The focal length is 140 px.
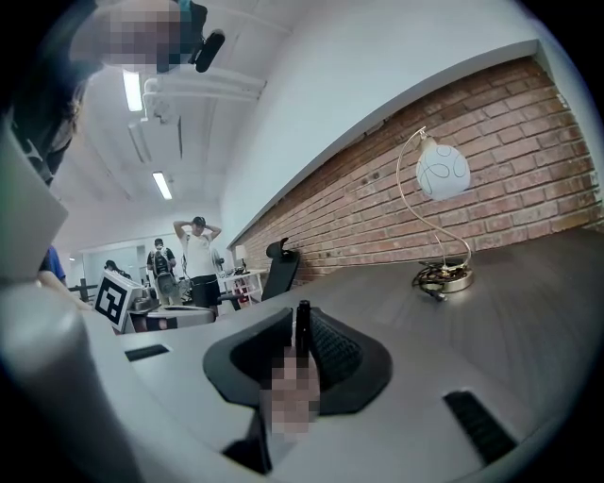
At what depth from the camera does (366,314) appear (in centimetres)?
29.2

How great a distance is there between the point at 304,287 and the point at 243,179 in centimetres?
190.1

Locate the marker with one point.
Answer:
[302, 325]

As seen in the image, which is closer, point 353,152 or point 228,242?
point 353,152

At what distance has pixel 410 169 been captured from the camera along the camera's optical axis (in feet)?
1.681

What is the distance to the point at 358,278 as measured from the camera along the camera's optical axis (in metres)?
0.570

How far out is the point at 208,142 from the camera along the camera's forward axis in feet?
6.787

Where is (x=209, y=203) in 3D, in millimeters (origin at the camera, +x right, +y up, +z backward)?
(-2966, 1139, -4006)

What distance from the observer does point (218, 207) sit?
4156 mm

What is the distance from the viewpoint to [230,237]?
10.526 ft

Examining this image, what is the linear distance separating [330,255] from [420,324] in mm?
781

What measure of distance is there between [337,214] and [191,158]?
3.256 m

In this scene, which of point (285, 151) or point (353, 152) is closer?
point (353, 152)

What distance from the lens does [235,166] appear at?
2.210 meters

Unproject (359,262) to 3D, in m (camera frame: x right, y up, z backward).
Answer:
(0.335, -0.140, -0.799)

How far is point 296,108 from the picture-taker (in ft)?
2.705

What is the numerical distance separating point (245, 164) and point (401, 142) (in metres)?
1.857

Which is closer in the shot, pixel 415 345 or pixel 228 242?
pixel 415 345
